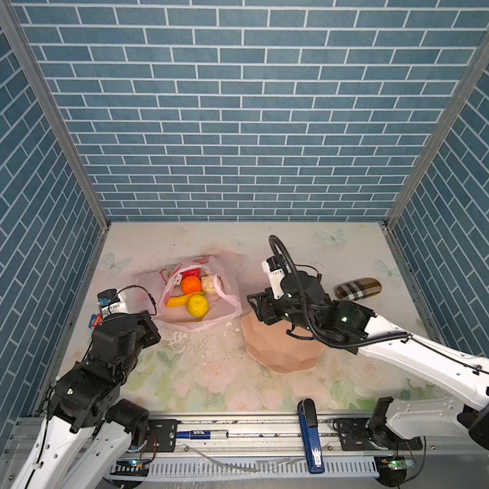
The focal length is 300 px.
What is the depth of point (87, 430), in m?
0.46
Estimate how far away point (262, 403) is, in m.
0.80
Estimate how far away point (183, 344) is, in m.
0.90
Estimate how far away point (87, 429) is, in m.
0.46
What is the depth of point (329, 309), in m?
0.57
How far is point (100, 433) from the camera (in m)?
0.61
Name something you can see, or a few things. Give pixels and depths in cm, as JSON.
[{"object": "blue stapler", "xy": [308, 410], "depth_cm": 75.1}, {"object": "plaid glasses case", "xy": [357, 289], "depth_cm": 99.2}]
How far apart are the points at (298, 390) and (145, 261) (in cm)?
67.3
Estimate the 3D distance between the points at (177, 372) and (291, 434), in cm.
34.6
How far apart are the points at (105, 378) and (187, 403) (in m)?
0.37
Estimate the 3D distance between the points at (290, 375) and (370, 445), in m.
0.24
